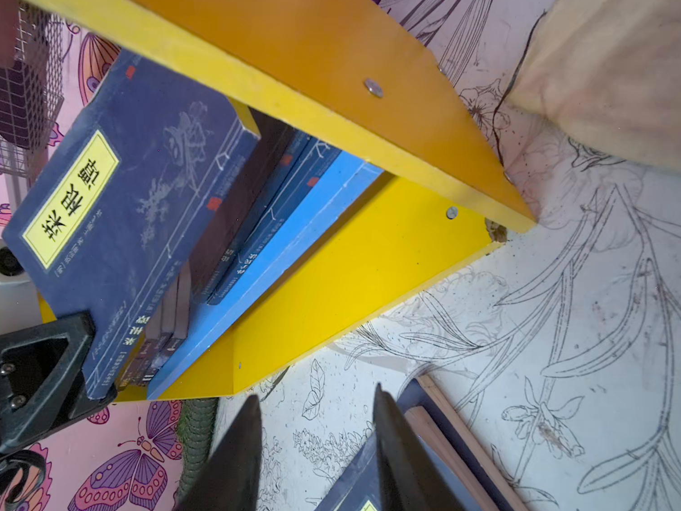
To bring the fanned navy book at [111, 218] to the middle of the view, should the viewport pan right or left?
Left.
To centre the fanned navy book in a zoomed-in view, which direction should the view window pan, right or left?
Left.
